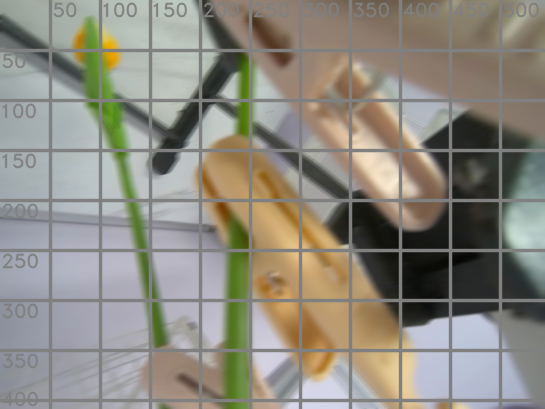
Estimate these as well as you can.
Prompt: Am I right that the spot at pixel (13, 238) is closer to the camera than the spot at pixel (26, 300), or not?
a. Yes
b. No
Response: b

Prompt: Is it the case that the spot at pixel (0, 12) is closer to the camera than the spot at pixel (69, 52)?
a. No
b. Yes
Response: b

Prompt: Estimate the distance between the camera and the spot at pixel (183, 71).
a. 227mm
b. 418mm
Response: b

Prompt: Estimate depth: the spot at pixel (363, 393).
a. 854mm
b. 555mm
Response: b

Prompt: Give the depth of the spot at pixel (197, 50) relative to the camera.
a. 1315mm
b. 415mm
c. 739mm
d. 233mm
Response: b

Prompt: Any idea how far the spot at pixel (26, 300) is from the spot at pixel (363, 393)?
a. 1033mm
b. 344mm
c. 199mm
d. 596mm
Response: d

